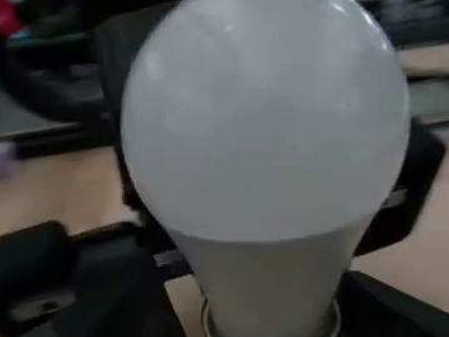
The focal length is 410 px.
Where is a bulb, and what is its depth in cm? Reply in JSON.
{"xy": [266, 112], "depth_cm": 6.5}
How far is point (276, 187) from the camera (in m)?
0.068
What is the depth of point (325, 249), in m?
0.073
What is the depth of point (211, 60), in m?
0.067
